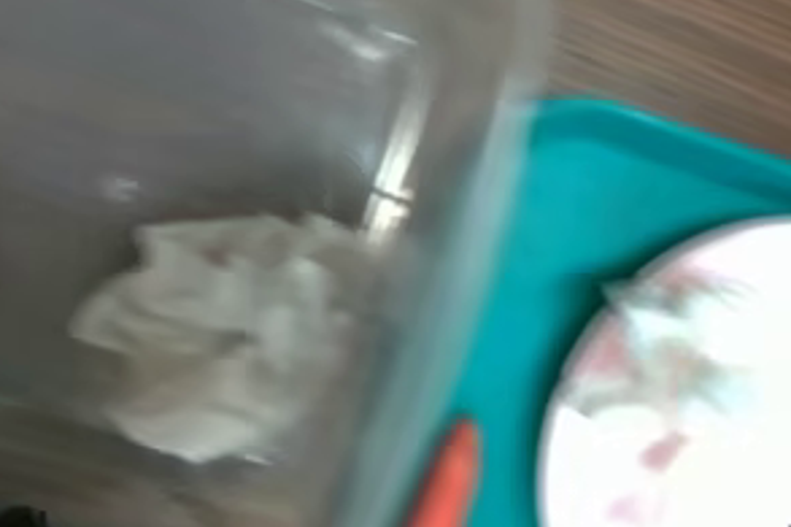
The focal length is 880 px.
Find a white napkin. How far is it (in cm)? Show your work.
Pixel: (222, 320)
Opposite edges: (79, 339), (344, 339)
Apparent size = 344 - 79 = 265 px
Actual size ~ 8.7 cm
Depth = focal length * actual size / apparent size = 880 * 8.7 / 265 = 28.9 cm
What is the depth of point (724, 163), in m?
0.323
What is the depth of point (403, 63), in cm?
30.5
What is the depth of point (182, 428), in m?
0.276
